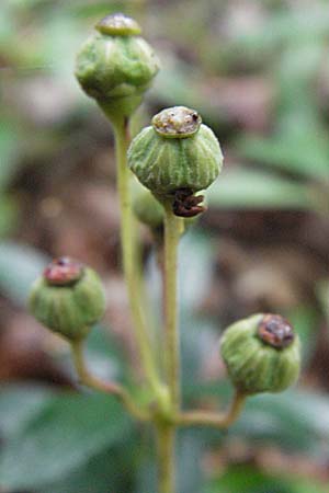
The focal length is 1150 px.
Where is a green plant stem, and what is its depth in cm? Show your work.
Position in the image: (129, 254)
Endpoints: (116, 121), (156, 392)
Apparent size = √((156 − 116)² + (392 − 121)²) = 274 px
Physical size ≈ 2.3 cm
Distance = focal length × physical size / apparent size = 1150 × 2.3 / 274 = 9.7 cm
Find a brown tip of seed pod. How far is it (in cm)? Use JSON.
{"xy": [177, 122], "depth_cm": 7.7}
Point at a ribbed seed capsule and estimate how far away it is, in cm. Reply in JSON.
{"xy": [177, 158], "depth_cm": 7.8}
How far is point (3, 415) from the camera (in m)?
0.13
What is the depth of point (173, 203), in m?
0.08
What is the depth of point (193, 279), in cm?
13.6
